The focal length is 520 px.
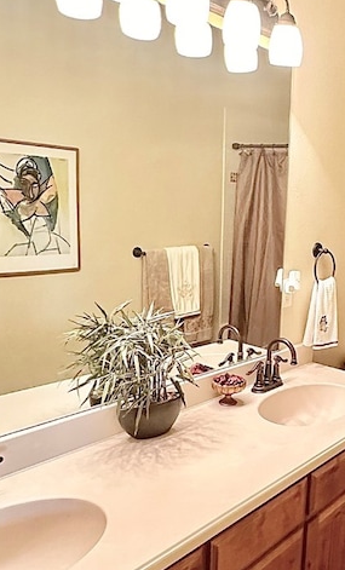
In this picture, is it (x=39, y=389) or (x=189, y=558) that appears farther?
(x=39, y=389)

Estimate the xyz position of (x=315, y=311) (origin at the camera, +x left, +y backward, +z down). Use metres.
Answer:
(-0.61, -2.13, 0.12)

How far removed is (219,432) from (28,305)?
2.17 feet

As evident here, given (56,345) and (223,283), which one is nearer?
(56,345)

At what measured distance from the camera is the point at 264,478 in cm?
127

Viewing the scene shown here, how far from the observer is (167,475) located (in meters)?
1.29

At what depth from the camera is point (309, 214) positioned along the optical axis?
212 cm

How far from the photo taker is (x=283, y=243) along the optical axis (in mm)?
2019

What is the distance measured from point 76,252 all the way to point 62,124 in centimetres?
33

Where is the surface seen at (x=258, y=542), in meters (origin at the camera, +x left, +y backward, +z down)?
(-0.22, -1.25, 0.64)

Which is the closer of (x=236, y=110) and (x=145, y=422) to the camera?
(x=145, y=422)

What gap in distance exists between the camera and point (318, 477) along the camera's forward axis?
1429 mm

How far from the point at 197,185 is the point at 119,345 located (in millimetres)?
602

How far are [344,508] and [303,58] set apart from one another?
1639 millimetres

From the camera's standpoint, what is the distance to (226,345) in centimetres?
189

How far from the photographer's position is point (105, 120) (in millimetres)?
1448

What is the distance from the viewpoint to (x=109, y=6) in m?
1.43

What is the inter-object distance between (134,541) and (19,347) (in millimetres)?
557

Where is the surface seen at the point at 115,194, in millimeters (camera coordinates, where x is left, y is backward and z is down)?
(150, -1484, -251)

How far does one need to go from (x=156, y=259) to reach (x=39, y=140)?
485mm

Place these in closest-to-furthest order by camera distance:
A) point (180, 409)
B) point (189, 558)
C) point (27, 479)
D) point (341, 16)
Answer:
point (189, 558) < point (27, 479) < point (180, 409) < point (341, 16)

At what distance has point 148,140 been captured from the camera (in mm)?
1556

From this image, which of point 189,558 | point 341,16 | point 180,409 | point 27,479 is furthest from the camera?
point 341,16
